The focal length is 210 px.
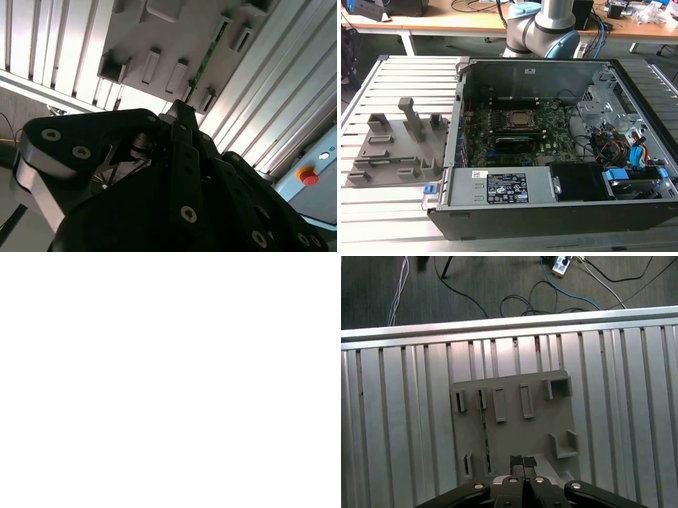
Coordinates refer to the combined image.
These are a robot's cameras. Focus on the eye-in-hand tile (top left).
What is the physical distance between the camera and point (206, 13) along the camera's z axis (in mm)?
299

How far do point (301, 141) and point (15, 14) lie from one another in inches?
21.60

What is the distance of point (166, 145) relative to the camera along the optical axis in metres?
0.12

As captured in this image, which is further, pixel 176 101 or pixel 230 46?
pixel 230 46

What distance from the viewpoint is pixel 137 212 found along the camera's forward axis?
0.220 ft

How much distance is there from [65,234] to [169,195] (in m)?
0.03

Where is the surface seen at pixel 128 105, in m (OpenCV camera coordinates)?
(-0.073, -0.036, 0.391)

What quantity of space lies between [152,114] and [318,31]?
0.33 metres

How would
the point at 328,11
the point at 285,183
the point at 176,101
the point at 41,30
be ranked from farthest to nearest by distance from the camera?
1. the point at 285,183
2. the point at 41,30
3. the point at 328,11
4. the point at 176,101

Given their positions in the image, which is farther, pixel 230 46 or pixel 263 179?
pixel 230 46

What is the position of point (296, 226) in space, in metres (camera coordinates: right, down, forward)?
(0.054, 0.043, 0.087)

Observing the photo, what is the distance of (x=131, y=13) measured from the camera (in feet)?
0.99

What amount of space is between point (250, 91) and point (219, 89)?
0.06 m

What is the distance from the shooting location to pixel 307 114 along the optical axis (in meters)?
0.38

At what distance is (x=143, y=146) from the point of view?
114 millimetres

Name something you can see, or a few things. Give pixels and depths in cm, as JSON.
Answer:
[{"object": "red stop button", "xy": [309, 177], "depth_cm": 38.5}, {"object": "pale box", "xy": [321, 193], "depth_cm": 44.2}]

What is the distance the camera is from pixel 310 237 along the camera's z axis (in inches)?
3.34

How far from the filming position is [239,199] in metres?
0.08
